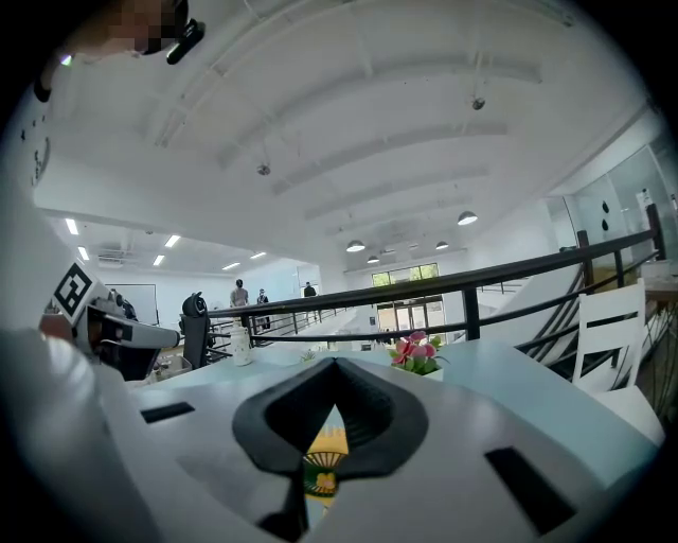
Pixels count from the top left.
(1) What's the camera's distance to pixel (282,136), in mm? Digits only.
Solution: 2026
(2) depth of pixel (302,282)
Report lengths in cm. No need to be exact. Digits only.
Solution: 573
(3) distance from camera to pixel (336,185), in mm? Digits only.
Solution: 3603
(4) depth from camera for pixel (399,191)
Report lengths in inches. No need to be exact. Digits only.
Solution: 149
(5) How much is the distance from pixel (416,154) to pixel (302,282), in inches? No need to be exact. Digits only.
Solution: 201
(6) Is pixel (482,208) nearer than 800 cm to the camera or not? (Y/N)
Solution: Y.
